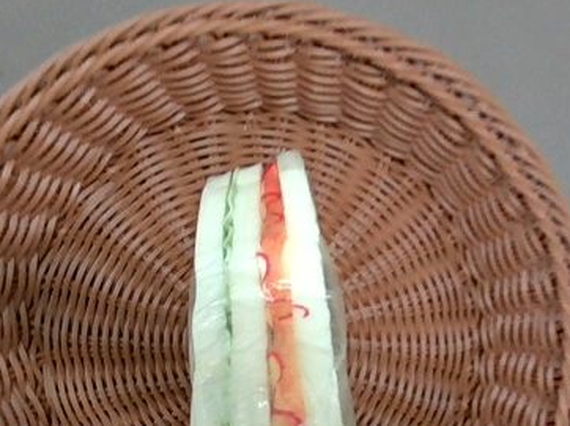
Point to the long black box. not in view
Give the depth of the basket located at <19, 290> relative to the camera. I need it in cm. 28.9
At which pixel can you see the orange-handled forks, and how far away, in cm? no orange-handled forks in this image
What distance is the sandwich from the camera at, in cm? 20.1
